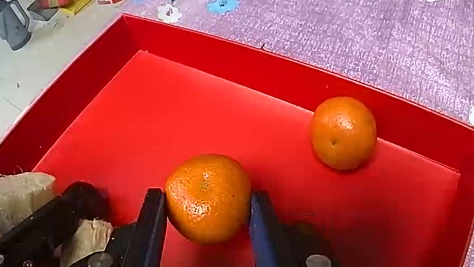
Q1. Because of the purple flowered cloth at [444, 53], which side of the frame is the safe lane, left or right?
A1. left

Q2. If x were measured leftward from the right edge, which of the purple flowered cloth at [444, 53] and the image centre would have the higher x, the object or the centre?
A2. the centre

